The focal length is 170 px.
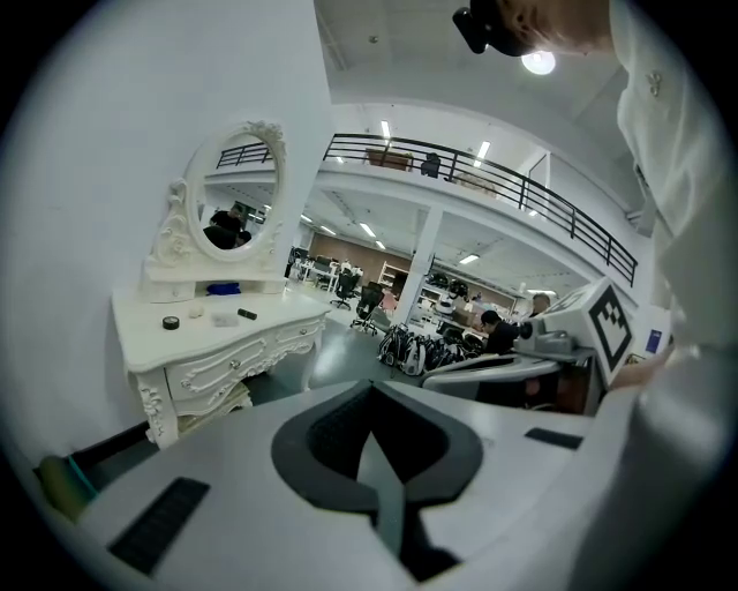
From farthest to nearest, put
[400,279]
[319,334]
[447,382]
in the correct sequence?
[400,279]
[319,334]
[447,382]

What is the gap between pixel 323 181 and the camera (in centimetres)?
304.9

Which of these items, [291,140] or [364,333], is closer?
[291,140]

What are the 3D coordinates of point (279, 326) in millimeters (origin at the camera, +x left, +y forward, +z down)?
(358, 668, 127)

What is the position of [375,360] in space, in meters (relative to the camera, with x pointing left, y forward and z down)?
(-0.116, 2.267, 0.885)

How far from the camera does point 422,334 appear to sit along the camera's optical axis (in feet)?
8.688

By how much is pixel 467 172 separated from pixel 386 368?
3.540 m

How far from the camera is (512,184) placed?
91.55 inches

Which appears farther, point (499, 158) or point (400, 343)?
point (499, 158)

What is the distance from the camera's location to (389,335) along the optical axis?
228.3 cm

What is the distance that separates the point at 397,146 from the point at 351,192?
134.2 centimetres

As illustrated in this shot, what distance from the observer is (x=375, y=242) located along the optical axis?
5.348m

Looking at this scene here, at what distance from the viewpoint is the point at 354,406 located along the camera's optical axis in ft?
0.268

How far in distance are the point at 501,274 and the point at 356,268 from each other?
4045 millimetres

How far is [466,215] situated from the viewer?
2430 mm

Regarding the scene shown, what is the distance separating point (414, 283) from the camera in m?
2.734

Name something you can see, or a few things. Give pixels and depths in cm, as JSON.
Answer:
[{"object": "table", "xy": [278, 318], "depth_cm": 67.7}]

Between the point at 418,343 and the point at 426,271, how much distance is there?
1154mm
